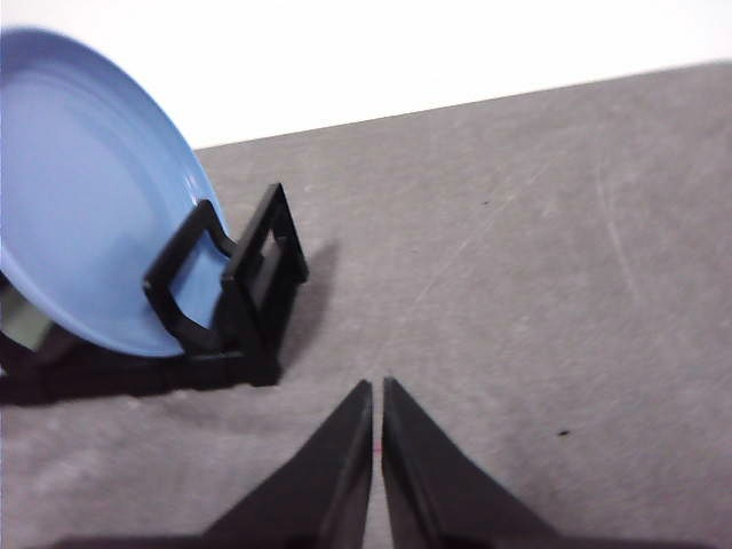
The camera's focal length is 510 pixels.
(1) tool tip to the blue plate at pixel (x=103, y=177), distance please
a: 44.4 centimetres
b: 28.4 centimetres
Solution: b
